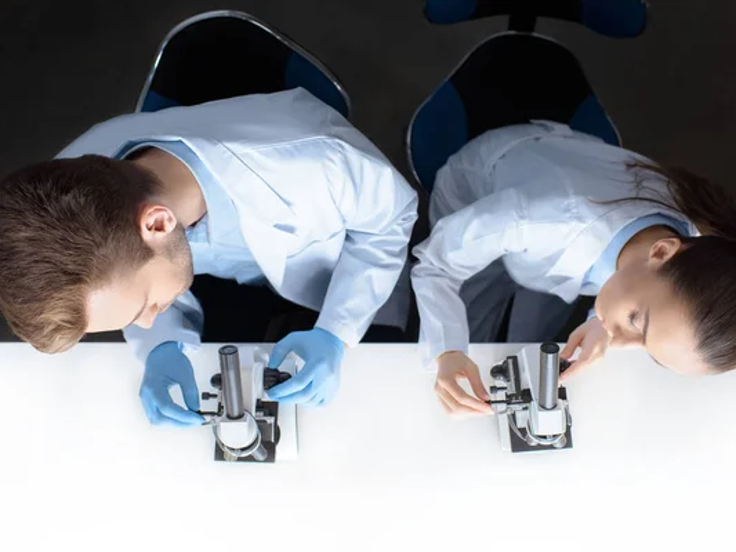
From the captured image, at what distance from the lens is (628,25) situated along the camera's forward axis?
128 cm

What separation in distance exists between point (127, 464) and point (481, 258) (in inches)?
24.0

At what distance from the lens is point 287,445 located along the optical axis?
3.23 ft

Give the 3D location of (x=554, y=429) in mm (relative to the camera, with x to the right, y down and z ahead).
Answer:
(246, 203, 924)

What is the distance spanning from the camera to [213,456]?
0.99 meters

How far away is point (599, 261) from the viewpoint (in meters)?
1.08

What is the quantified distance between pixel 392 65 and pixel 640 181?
887 millimetres

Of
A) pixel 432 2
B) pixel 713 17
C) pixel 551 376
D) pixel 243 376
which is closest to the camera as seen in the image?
pixel 551 376

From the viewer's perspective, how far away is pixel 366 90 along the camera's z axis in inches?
70.6

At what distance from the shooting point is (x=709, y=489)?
3.21 ft

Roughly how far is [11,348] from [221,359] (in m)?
0.44

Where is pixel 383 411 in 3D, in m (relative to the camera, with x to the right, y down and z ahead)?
(0.02, 0.20, 1.01)

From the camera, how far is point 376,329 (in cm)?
135

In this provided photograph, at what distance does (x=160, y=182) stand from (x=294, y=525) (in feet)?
1.59

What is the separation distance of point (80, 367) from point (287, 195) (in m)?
0.40

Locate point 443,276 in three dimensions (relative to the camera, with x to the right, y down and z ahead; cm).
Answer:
(13, 0, 117)

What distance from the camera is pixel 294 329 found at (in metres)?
1.30

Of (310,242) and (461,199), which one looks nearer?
(310,242)

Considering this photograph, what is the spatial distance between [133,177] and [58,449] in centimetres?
42

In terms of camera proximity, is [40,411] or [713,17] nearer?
[40,411]

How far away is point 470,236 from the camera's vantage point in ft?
3.54

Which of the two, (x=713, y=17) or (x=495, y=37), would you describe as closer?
(x=495, y=37)

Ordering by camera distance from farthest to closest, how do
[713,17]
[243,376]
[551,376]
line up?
[713,17]
[243,376]
[551,376]
